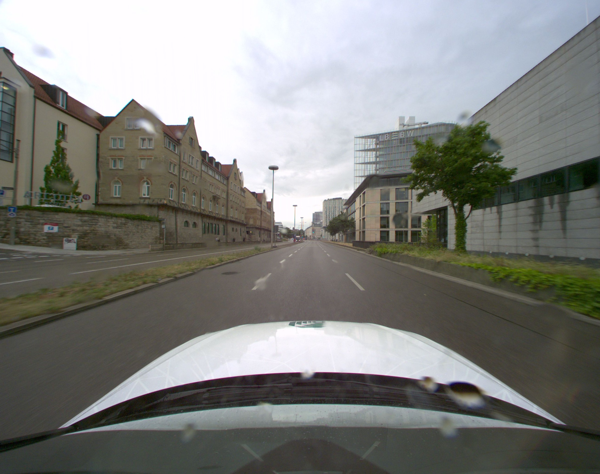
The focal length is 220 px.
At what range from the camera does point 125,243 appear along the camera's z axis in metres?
25.4

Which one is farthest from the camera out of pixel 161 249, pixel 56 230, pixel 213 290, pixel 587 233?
pixel 161 249

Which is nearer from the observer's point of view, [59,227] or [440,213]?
[59,227]

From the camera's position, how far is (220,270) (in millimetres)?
10372

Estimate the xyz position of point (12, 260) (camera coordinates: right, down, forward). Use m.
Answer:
(-17.89, 1.49, 13.78)

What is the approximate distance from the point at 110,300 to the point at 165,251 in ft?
74.6

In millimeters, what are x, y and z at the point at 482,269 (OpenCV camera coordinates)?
(5399, 1016, 6796)

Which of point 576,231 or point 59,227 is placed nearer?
point 576,231

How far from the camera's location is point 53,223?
20034 millimetres

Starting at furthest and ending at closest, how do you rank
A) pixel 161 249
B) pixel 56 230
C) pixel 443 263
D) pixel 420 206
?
1. pixel 420 206
2. pixel 161 249
3. pixel 56 230
4. pixel 443 263

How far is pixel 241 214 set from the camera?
65919 millimetres

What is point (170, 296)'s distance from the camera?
19.2ft

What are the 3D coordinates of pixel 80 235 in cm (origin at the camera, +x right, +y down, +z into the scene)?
(-2113, -1, 2121)

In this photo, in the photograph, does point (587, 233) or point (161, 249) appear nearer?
point (587, 233)

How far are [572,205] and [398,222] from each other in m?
47.1

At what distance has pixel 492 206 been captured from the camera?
58.4ft

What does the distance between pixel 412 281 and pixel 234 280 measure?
612cm

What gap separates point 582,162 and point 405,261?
10.7 metres

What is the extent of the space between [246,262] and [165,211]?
2495cm

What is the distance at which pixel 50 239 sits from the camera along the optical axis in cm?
1993

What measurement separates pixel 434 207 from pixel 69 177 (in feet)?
135

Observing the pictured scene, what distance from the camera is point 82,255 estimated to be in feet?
59.9

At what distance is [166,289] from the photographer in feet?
21.5
